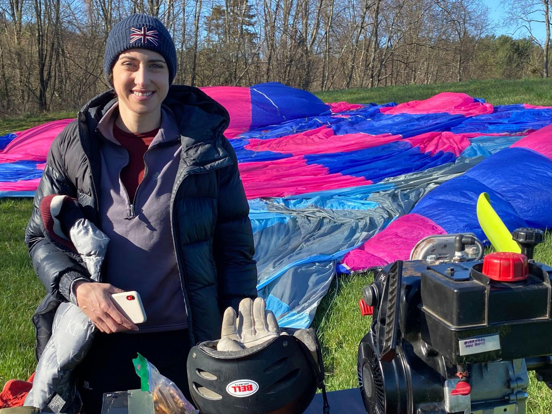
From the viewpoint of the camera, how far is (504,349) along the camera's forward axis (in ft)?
3.03

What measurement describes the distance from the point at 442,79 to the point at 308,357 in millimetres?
27506

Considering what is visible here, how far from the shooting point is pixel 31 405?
5.13ft

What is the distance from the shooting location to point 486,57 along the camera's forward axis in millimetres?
28567

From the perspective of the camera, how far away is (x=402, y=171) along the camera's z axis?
594 centimetres

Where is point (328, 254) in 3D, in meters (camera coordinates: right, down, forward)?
(0.35, 0.32, 4.07)

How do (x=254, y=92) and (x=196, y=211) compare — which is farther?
(x=254, y=92)

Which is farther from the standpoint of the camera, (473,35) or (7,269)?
(473,35)

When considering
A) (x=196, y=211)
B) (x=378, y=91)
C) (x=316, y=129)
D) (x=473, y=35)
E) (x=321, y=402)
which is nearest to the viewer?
(x=321, y=402)

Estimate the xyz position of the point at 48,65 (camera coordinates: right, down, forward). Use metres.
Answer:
(-6.19, -3.86, 16.26)

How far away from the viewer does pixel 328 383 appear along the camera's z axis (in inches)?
110

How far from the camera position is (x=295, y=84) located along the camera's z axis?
62.3ft

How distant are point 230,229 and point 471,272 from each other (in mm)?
1179

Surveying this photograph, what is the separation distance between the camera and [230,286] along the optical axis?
2014mm

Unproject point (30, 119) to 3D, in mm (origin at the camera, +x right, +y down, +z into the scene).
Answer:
(-5263, -1872, 12809)

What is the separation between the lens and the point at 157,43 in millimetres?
1909

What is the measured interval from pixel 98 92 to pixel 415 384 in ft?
59.9

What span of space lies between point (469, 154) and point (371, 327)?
5456 mm

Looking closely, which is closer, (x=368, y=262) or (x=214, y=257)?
(x=214, y=257)

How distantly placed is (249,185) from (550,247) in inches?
109

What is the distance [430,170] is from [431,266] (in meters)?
4.96

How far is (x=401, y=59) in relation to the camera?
80.0ft

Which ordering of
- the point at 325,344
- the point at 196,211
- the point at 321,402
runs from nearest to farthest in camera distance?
the point at 321,402, the point at 196,211, the point at 325,344
